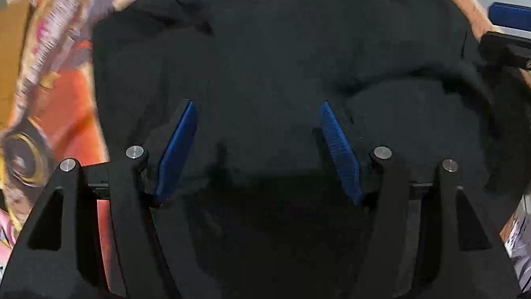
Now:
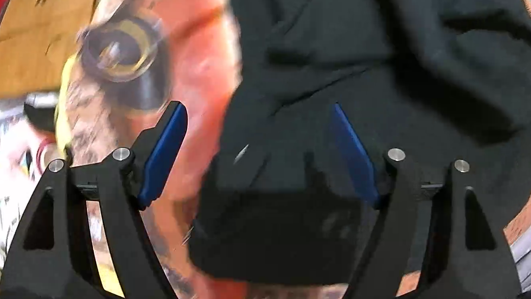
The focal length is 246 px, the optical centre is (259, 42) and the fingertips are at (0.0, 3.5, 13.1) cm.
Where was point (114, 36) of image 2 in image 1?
[18, 146]
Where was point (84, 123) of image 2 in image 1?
[22, 215]
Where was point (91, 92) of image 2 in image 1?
[19, 193]
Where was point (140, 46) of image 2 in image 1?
[35, 160]
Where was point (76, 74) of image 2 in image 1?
[6, 175]
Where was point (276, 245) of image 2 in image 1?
out of view
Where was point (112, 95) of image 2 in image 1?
[31, 197]
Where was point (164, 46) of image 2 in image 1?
[51, 160]
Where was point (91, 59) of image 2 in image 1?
[10, 165]
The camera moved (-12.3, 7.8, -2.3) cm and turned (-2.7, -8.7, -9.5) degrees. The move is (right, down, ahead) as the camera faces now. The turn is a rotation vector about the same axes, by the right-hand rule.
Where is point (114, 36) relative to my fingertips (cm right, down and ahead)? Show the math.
In image 1: (18, 146)
Lens distortion: too large to triangulate
Estimated depth ~ 23.9 cm
Right of the camera ~ -16.2 cm
Down from the camera ~ -0.6 cm
From the fingertips = (right, down, depth) - fingertips = (-16.2, -0.6, 23.9) - (0.0, 3.5, 13.1) = (-16.2, -4.1, 10.8) cm
Between the fingers? no
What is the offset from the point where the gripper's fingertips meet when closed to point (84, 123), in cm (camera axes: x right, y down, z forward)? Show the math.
In image 1: (22, 215)
Lens distortion: too large to triangulate
Estimated depth ~ 21.9 cm
Right of the camera ~ -20.3 cm
Down from the camera ~ 9.4 cm
From the fingertips = (right, down, depth) - fingertips = (-20.3, 9.4, 21.9) - (0.0, 3.5, 13.1) = (-20.3, 5.9, 8.8) cm
Between the fingers? no
